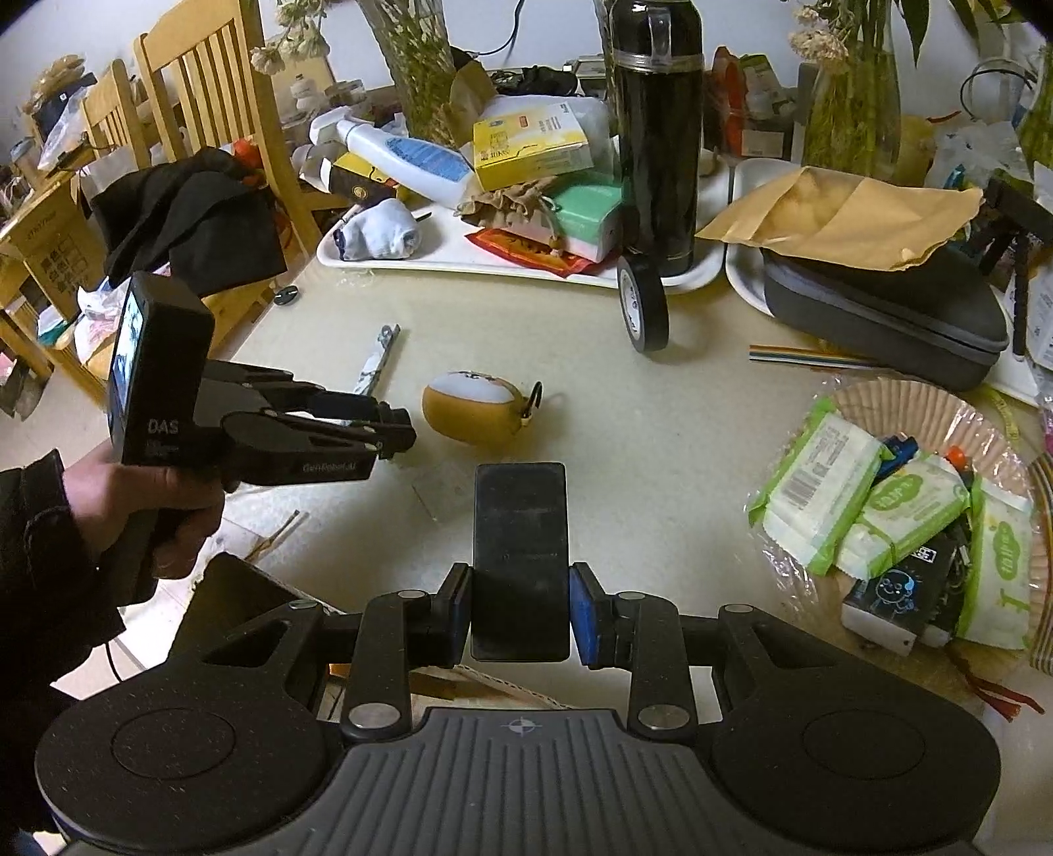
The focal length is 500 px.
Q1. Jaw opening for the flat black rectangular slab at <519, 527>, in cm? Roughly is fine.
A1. ~3 centimetres

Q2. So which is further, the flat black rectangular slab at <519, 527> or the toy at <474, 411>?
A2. the toy

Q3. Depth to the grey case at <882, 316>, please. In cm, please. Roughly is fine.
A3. ~26 centimetres

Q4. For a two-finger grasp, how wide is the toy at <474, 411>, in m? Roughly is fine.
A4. ~0.05 metres

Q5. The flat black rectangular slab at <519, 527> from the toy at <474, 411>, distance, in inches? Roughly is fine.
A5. ~7 inches

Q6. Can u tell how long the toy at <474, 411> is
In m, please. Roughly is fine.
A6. ~0.07 metres

